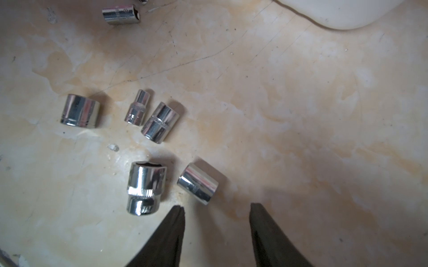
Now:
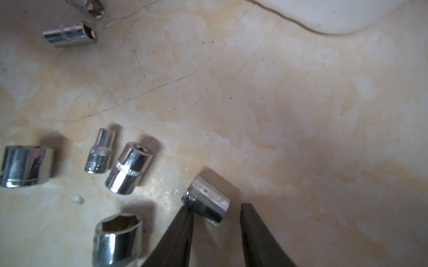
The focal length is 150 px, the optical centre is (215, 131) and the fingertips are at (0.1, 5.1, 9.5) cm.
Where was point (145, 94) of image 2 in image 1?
[175, 67]
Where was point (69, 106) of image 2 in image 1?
[113, 72]
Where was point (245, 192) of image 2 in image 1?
[254, 156]
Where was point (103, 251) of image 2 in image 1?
[137, 180]
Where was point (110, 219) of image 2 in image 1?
[141, 162]
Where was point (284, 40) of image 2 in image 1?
[296, 32]
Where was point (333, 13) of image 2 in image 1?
[339, 10]
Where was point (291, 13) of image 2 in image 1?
[304, 10]
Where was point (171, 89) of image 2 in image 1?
[198, 65]
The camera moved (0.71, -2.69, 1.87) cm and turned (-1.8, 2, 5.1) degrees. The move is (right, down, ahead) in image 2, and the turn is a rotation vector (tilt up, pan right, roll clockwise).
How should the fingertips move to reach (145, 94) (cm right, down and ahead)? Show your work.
Same point in image 1: (175, 67)
Lens distortion: small, but non-square pixels can throw off triangulation
Depth ≈ 10.6 cm
Right of the camera = (x - centre x) · depth / focal length = (145 - 215) · 10.6 / 150 = -4.9 cm
Down from the camera = (y - centre y) · depth / focal length = (94 - 131) · 10.6 / 150 = -2.6 cm
Offset = (right, down, depth) - fingertips = (-4.9, -2.6, 10.6) - (0.1, 5.1, 9.5) = (-5.0, -7.7, 1.1) cm
Would the fingertips close on that exact spot? no
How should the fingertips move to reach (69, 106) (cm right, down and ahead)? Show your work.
Same point in image 1: (113, 72)
Lens distortion: small
With the camera's turn undone = (113, 72) rotated by (1.8, -2, -5.1) degrees = (99, 75)
Shift in y = 75 - 106 = -31 px
Pixels from centre = 75 - 131 = -56 px
Depth = (focal length · move down - pixels from centre · move ahead) / shift = (150 · (-2.69) - (-56) · 1.87) / (-31) = (-403.5 - (-104.72)) / (-31) = -298.78 / (-31) = 9.6 cm
Right of the camera = (x - centre x) · depth / focal length = (69 - 215) · 9.6 / 150 = -9.3 cm
Down from the camera = (y - centre y) · depth / focal length = (106 - 131) · 9.6 / 150 = -1.6 cm
Offset = (right, down, depth) - fingertips = (-9.3, -1.6, 9.6) - (0.1, 5.1, 9.5) = (-9.4, -6.7, 0.1) cm
Would the fingertips close on that exact spot? no
